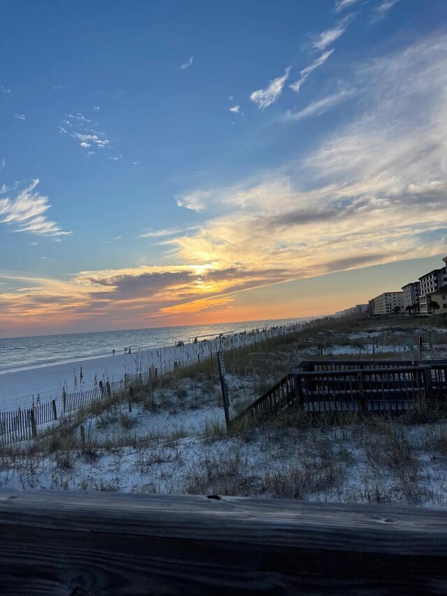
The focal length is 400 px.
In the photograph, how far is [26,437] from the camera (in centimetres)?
1141

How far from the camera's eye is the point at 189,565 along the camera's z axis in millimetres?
927

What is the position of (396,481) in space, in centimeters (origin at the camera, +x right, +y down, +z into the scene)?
(215, 229, 495)

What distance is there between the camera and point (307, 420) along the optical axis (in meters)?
7.99

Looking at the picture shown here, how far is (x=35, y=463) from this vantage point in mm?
6785

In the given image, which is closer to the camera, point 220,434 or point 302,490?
point 302,490

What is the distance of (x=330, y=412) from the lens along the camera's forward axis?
27.2 feet

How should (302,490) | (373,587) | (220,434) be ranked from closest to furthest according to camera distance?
(373,587) → (302,490) → (220,434)

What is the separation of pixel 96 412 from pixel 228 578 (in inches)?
534

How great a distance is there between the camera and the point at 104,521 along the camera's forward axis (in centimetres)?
101

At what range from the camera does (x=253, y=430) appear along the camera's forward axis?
791 centimetres

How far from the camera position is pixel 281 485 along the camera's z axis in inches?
193

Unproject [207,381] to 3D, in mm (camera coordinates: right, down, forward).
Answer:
(-656, 3348, 15891)

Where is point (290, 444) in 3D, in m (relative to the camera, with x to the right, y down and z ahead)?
(1.17, 2.57, 6.97)

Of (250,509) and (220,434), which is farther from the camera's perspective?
(220,434)

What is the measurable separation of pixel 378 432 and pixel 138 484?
13.5 ft

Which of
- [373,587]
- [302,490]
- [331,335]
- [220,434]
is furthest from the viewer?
[331,335]

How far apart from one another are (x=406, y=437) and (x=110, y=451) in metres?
5.31

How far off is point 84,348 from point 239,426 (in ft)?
238

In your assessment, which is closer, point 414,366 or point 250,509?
point 250,509

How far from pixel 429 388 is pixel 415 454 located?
2.95 meters

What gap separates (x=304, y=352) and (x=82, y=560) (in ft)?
80.9

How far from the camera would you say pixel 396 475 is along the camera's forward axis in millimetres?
5168
